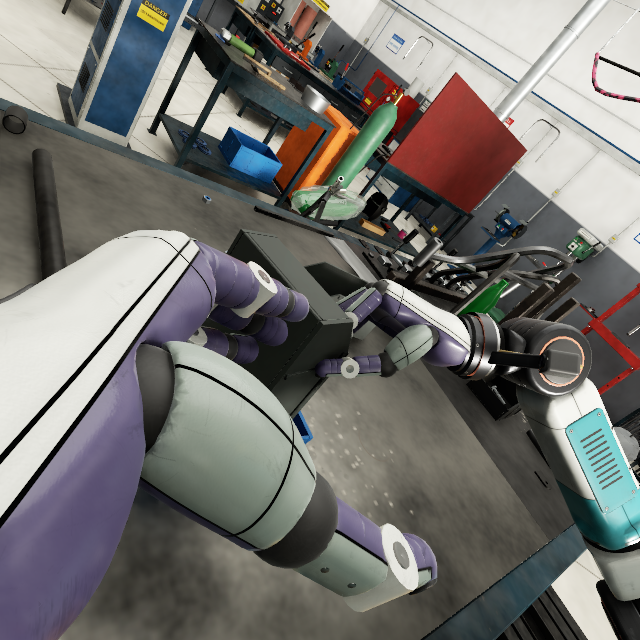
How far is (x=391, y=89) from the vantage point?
28.024ft

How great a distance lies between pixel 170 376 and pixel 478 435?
40.27 inches

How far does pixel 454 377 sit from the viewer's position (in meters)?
1.153

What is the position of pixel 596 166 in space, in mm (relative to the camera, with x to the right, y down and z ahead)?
(3788, -2103, 6073)

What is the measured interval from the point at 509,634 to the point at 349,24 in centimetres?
1064.9

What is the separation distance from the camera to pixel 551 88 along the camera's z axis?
6.613m

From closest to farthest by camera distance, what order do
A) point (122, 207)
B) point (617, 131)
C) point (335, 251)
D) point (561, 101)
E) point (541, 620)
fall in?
point (122, 207) → point (335, 251) → point (541, 620) → point (617, 131) → point (561, 101)

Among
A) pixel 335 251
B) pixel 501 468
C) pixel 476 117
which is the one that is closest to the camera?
pixel 501 468

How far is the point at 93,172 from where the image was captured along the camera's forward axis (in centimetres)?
79.8

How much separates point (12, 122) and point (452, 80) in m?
3.619

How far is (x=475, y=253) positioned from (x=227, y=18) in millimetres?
6365

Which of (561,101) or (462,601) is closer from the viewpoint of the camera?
(462,601)

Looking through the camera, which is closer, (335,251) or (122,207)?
(122,207)

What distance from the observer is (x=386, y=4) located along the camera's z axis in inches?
357.48

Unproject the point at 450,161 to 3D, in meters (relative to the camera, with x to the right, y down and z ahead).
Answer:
(1.261, -1.531, 4.283)

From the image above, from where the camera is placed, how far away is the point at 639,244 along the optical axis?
5628 mm

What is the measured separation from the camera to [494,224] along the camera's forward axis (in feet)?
22.890

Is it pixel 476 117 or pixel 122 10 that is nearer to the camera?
pixel 122 10

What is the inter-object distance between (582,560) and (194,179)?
3.325 metres

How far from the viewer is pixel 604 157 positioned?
601.8cm

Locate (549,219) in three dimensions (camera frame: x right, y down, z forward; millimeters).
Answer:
(3322, -1455, 6416)

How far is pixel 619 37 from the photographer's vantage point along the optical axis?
606.2 cm

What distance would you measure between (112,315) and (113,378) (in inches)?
0.59
